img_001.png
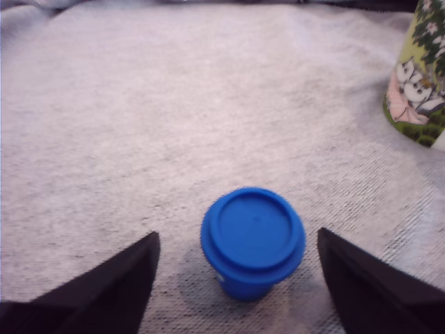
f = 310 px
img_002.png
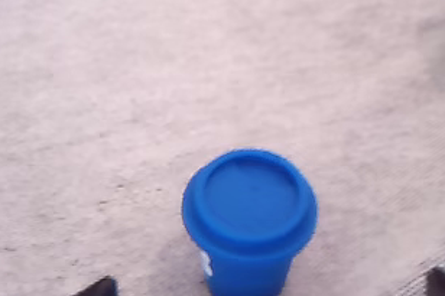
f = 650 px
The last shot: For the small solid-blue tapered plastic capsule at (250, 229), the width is 32 mm.
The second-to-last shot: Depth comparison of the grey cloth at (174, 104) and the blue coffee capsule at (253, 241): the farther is the grey cloth.
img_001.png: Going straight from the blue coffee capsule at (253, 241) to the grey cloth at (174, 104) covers 129 mm.
